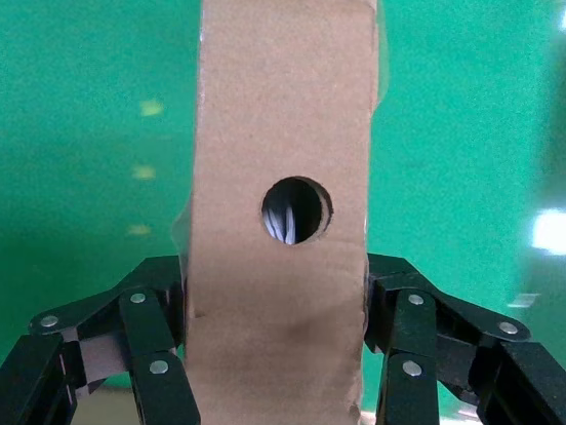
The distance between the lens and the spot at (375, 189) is 45.1 cm.
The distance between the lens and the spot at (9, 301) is 37.0 cm.
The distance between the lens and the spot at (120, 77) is 40.0 cm.
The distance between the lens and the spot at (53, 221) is 38.1 cm.
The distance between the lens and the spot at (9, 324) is 36.9 cm.
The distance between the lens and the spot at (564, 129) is 49.9 cm.
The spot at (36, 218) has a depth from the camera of 37.8 cm.
